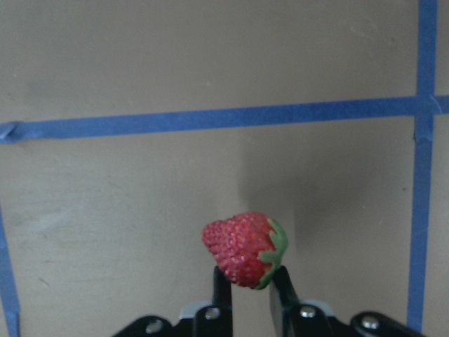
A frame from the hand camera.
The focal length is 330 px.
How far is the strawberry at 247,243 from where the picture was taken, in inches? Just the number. 5
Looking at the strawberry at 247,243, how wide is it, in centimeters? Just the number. 3
